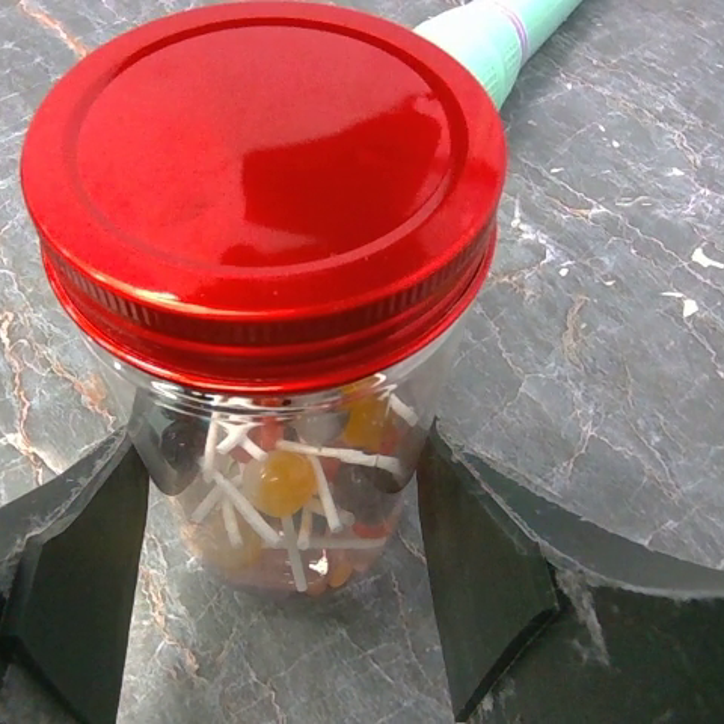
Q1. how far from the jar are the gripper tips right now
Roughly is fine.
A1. 8 centimetres

